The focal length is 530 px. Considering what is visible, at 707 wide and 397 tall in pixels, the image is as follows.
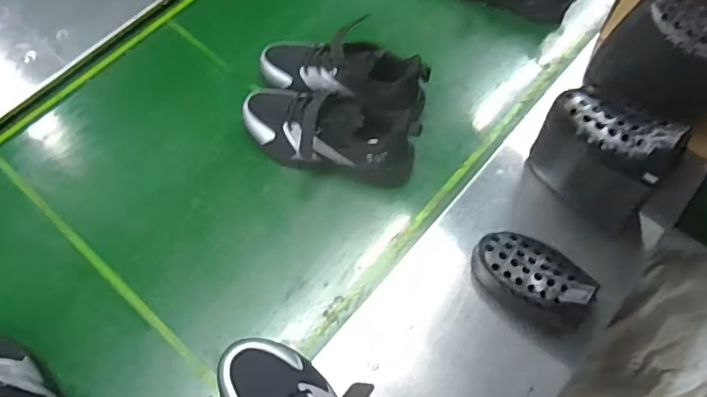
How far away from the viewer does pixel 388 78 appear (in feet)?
2.299

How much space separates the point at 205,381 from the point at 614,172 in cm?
53.1

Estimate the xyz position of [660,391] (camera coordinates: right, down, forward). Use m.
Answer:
(0.597, 0.376, 1.026)

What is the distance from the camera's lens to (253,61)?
0.825 m

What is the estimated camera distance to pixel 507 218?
0.682 metres

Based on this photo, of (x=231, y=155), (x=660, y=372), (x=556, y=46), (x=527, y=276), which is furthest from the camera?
(x=660, y=372)

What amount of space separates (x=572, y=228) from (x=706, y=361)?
619 millimetres

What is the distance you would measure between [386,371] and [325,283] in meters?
0.134

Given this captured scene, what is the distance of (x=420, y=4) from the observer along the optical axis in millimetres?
883

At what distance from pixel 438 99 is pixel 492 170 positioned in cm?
14.5

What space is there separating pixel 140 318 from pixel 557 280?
49.2 cm

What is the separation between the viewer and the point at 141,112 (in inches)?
30.96

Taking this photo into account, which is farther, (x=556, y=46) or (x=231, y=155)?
(x=556, y=46)

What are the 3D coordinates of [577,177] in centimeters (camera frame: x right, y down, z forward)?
(27.4, -2.6, 64.5)

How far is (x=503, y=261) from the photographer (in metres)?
0.598

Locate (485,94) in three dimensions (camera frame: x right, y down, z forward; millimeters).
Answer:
(196, -156, 785)

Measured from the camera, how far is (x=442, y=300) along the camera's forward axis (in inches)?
25.18

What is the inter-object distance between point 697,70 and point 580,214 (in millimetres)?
223

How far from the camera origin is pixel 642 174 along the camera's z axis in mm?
568

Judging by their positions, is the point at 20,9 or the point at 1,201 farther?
the point at 20,9

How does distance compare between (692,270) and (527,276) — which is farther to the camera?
(692,270)

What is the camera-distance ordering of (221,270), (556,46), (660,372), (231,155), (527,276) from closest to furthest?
(527,276) < (221,270) < (231,155) < (556,46) < (660,372)

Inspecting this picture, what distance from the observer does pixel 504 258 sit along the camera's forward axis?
59.9 cm
